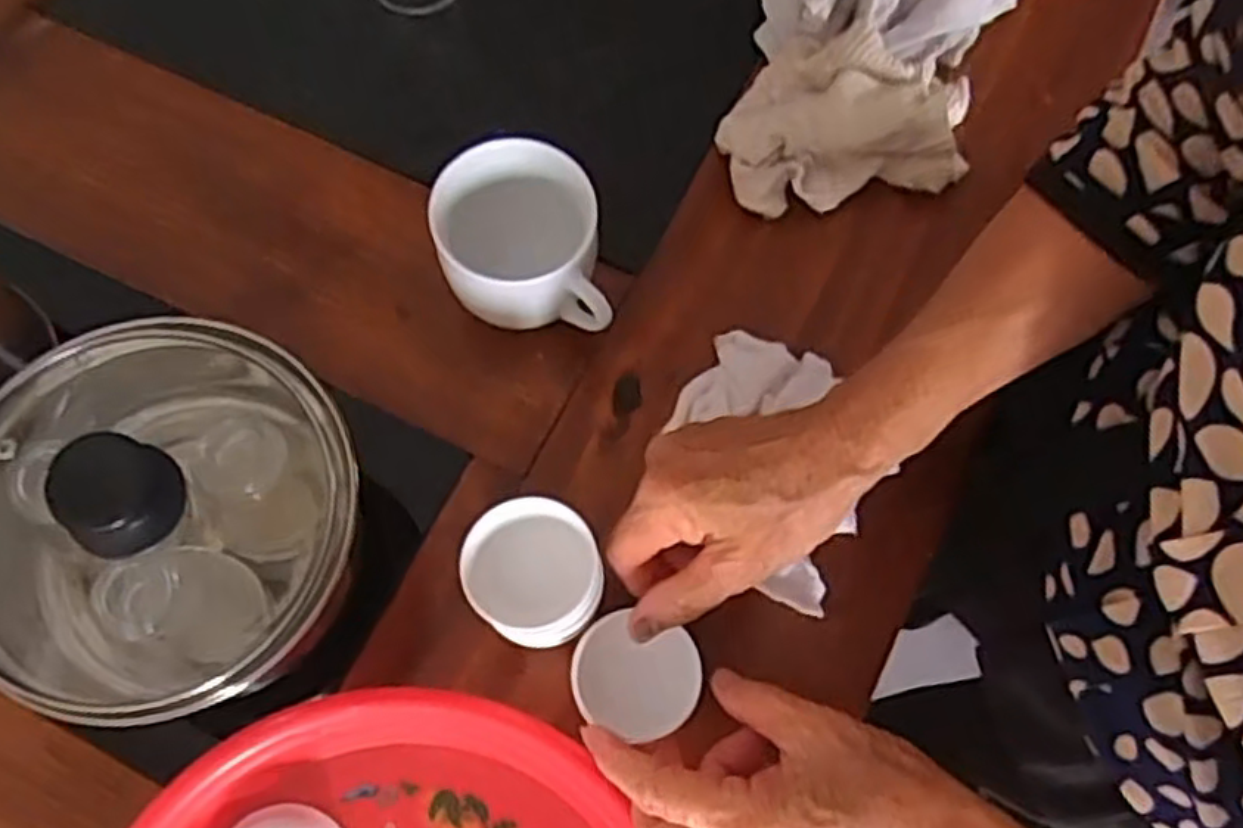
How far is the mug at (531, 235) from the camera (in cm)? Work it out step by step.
Endpoints: (519, 137), (519, 331)
True size ~ 9.4 cm
Size in pixels = 331 - 137 = 194 px
Focal length ~ 970 px
Depth = focal length * true size / size in pixels = 970 * 9.4 / 194 = 47.0 cm
